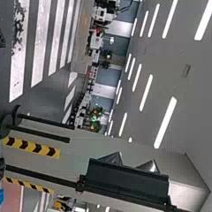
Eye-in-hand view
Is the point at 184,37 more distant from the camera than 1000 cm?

No

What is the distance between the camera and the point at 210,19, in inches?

Looks like 139.6 in.

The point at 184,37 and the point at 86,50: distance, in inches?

Approximately 216.0 in.

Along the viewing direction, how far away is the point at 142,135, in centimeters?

Depth: 582.0 cm.

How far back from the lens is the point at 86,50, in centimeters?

Its depth is about 919.4 cm.

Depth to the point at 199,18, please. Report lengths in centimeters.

397.8 cm or so.

